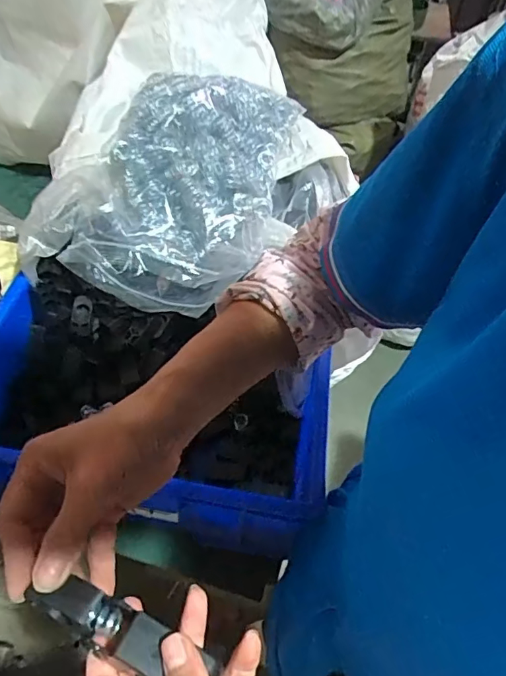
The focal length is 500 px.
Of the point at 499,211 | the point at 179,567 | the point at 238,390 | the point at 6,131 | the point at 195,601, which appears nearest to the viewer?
the point at 499,211

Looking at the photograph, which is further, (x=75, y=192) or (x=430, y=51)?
(x=430, y=51)

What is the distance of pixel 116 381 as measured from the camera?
1.756ft

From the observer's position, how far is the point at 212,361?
0.325 meters

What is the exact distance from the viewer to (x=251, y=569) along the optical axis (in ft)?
1.664

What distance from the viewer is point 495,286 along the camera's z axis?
0.199 m

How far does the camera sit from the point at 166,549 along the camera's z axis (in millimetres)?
495

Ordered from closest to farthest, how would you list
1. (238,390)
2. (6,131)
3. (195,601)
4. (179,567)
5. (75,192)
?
1. (195,601)
2. (238,390)
3. (75,192)
4. (179,567)
5. (6,131)

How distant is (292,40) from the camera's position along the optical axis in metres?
1.209

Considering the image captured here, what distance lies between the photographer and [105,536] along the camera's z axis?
31.3 cm

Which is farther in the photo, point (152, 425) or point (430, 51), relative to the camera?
point (430, 51)

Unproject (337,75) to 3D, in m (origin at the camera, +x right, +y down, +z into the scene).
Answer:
(0.235, -0.731, 1.391)

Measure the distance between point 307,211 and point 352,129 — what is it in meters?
1.159

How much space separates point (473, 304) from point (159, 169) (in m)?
0.323

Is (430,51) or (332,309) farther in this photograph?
(430,51)

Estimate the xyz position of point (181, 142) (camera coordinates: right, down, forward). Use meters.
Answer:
(-0.065, -0.176, 0.449)

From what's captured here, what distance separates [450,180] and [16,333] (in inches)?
16.35

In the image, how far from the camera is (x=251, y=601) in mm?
498

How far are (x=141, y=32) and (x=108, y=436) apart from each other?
0.384m

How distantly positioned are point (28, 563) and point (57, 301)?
11.53 inches

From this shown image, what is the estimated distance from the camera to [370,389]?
150.7 centimetres

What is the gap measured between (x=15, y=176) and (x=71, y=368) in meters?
0.382

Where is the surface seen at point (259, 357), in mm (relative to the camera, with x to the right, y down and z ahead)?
(5, 14, 352)
